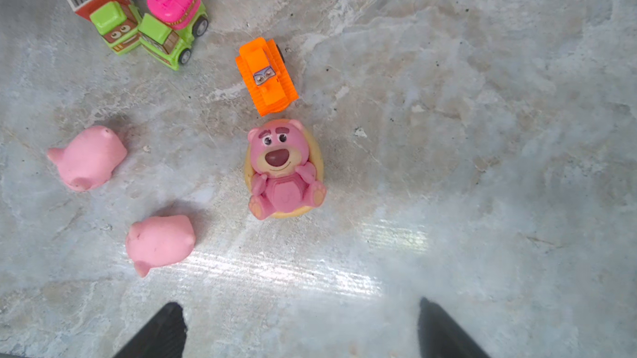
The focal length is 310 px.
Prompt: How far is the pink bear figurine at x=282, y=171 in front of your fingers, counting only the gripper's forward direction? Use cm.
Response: 9.7 cm

